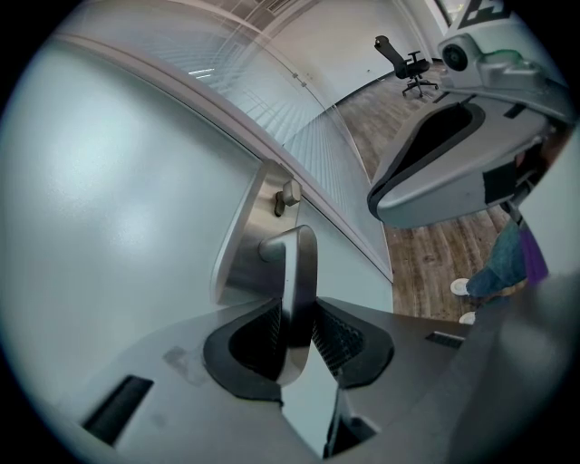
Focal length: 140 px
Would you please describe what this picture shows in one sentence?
A robot's gripper closes around a silver handle on a frosted door, with another gripper, a wheeled chair and part of a person in the room beyond.

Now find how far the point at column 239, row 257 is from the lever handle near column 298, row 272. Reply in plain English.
I'd say 6.8 cm.

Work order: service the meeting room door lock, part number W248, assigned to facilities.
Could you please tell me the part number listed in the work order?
Part number W248

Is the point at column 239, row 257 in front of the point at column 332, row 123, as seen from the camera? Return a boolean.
True

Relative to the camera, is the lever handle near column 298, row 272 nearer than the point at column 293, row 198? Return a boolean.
True

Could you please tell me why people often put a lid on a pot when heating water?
A lid keeps heat in, so the water boils sooner.

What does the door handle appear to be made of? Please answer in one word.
Metal

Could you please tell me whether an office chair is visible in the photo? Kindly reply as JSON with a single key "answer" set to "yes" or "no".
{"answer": "yes"}

